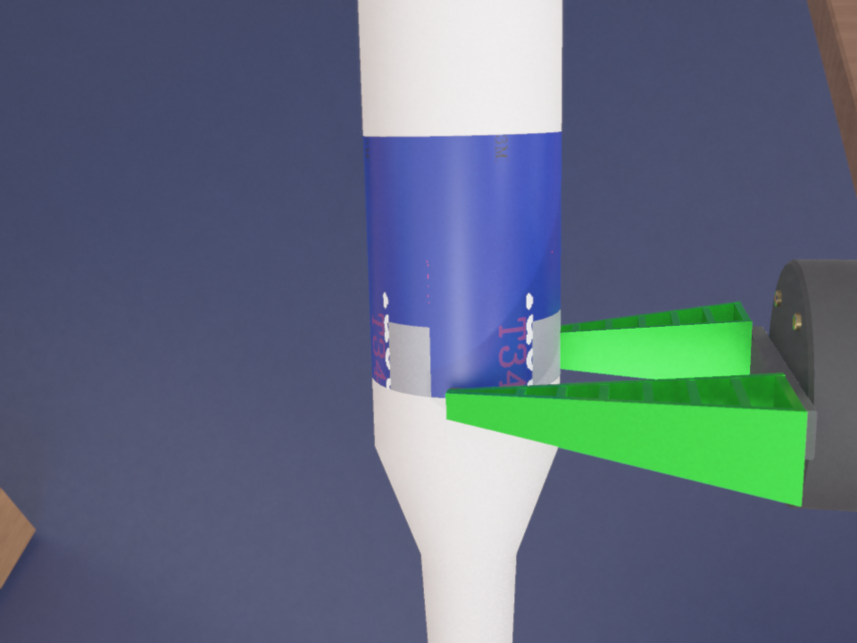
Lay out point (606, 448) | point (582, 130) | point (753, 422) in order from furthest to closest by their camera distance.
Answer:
point (582, 130), point (606, 448), point (753, 422)

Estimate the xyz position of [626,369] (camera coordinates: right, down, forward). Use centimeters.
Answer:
(6.8, 1.6, 32.5)

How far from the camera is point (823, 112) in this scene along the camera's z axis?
1466 mm

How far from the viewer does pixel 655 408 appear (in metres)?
0.237

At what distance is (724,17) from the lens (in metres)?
1.626

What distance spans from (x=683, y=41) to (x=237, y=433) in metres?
0.999

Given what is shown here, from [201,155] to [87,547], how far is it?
0.648 m

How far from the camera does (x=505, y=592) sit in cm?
30.8

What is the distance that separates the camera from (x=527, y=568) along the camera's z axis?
3.377 feet

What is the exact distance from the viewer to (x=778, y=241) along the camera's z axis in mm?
1306

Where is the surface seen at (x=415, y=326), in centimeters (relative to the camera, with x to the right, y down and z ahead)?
(-0.4, 0.1, 27.4)

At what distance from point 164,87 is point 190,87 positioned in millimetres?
44

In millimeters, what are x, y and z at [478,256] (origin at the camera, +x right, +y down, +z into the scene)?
(14, -18, 265)

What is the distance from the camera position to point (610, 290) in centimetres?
126.4

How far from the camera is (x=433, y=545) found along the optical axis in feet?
0.982

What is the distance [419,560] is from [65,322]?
1.933 feet

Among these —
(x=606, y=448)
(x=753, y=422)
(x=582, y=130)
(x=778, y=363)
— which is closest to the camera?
(x=753, y=422)

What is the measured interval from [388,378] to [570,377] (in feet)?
3.011

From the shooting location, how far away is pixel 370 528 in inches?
41.96

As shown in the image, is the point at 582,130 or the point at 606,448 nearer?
the point at 606,448

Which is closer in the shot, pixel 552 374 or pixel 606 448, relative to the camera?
pixel 606 448

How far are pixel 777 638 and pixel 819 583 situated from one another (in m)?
0.082

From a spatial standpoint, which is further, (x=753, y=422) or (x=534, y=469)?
(x=534, y=469)
